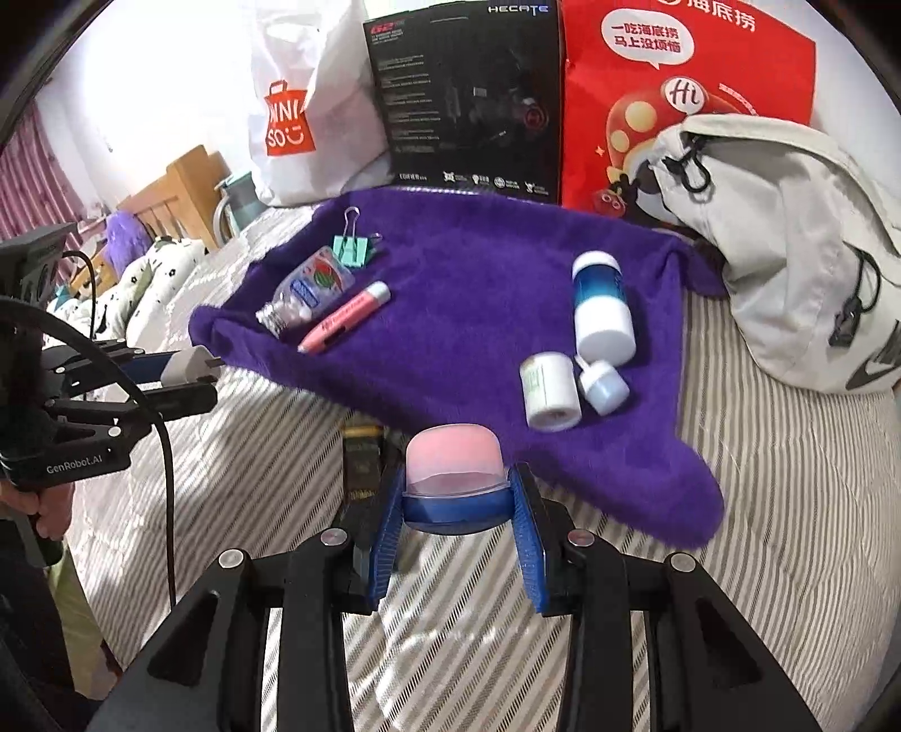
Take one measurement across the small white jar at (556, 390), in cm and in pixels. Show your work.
True size ≈ 2.7 cm
Opposite edges: (524, 395), (577, 388)
Size in pixels = √((577 - 524)² + (395 - 388)²) = 53 px
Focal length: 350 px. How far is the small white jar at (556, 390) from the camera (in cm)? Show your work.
Depth = focal length · true size / size in pixels = 350 · 2.7 / 53 = 17.8 cm
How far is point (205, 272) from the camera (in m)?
0.365
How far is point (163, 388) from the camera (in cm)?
13.3
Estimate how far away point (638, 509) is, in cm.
13.7
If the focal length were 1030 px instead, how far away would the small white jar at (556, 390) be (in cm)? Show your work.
Depth = focal length · true size / size in pixels = 1030 · 2.7 / 53 = 52.5 cm
